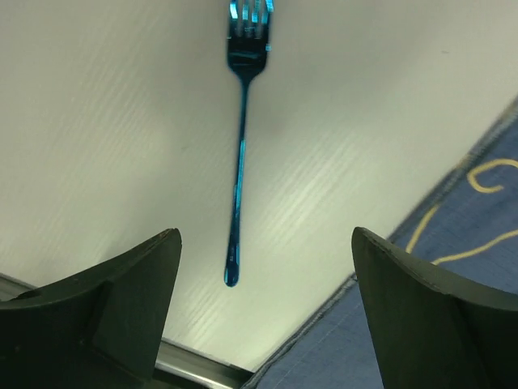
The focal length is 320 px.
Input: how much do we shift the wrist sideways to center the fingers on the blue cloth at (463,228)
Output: Right by 0.157 m
